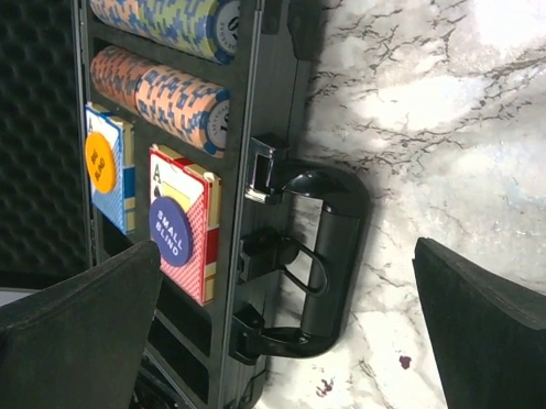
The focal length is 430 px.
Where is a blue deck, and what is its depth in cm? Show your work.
Position in the image: (113, 201)
Endpoints: (108, 111), (111, 222)
Size in pixels = sqrt((111 - 108)^2 + (222 - 111)^2) = 111 px
True size: about 9.3 cm
Distance = focal length * true size / size in pixels = 430 * 9.3 / 111 = 36.0 cm
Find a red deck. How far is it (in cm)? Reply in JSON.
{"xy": [196, 190], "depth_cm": 25.8}
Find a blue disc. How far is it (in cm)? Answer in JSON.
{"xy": [172, 231], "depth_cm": 28.1}
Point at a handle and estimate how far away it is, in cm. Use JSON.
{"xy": [328, 256], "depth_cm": 25.0}
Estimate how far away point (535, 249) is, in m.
0.192
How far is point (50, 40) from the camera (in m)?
0.361
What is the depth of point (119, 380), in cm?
11.4
